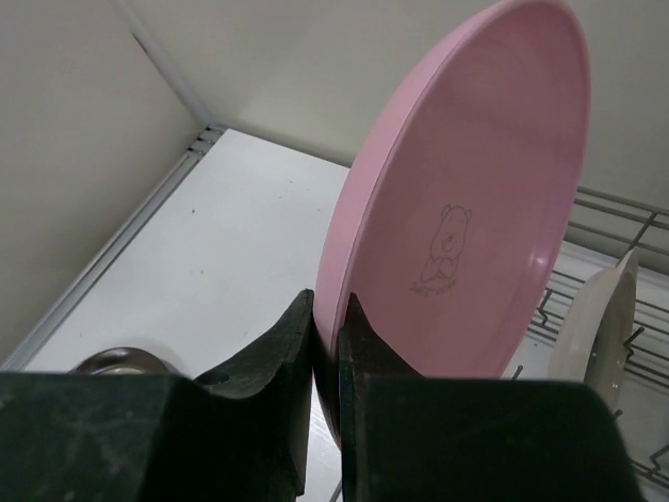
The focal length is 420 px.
From where the picture was taken, point column 610, row 51 is about 32.6 centimeters away.
As the crow flies, point column 646, row 87 to point column 610, row 51 is 4.4 centimeters.
A string stretched from point column 395, row 340 to point column 575, row 356 would measure 20.1 centimeters.
Point column 202, row 281 and point column 65, row 290 are 30.3 centimeters apart.
In camera coordinates, point column 646, row 87 has a depth of 33.3 centimeters.
The estimated depth of point column 395, row 340 from the camera is 17.5 centimeters.
The distance between the lens and point column 575, row 356 is 30.1 centimeters.
